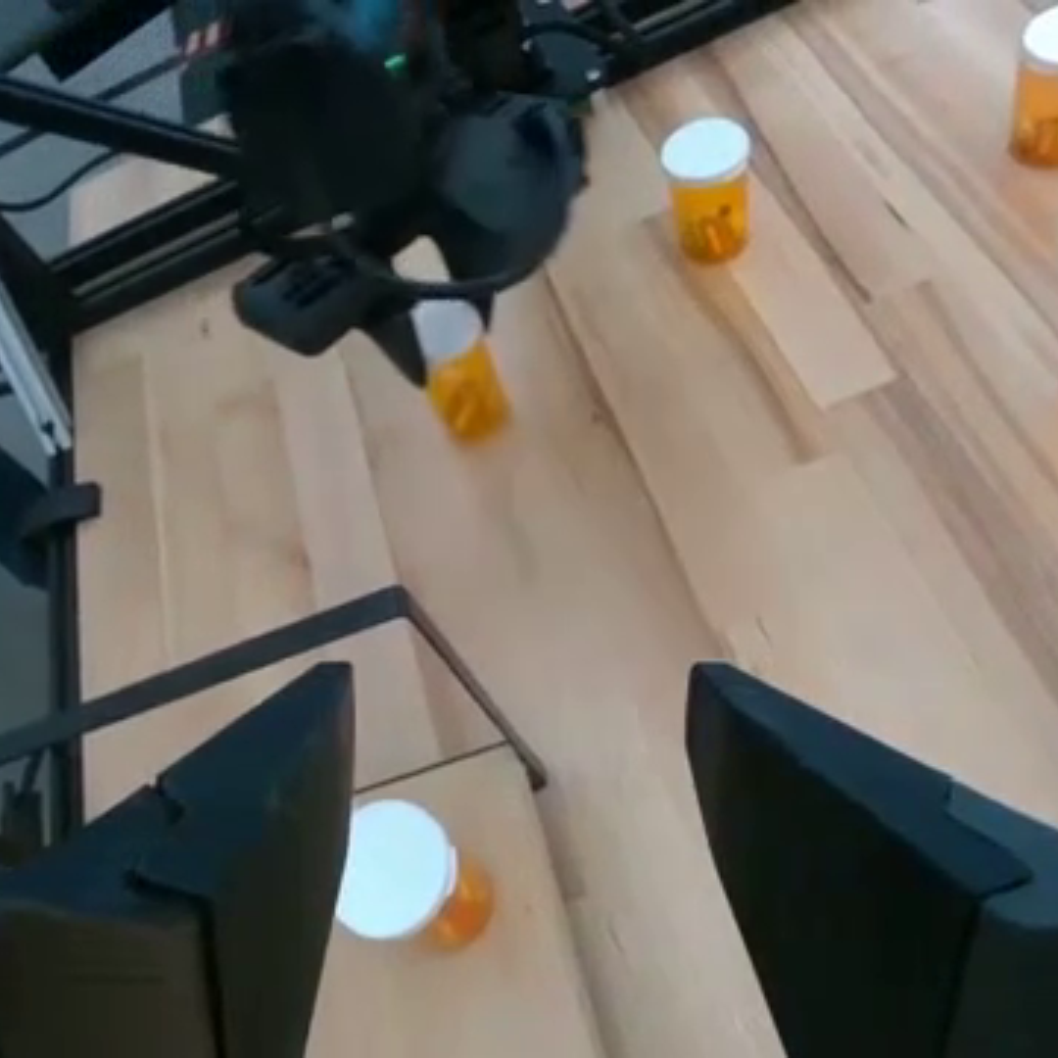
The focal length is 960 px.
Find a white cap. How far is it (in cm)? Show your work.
Position in the image: (401, 853)
Endpoints: (389, 938), (411, 802)
Span in the image = sqrt((411 - 389)**2 + (938 - 802)**2) = 138 px
Real span ~ 4.4 cm
Distance from the camera = focal length * real span / span in the image = 960 * 4.4 / 138 = 30.6 cm
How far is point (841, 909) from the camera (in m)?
0.073
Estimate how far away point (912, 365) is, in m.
0.472
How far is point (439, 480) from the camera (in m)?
0.530
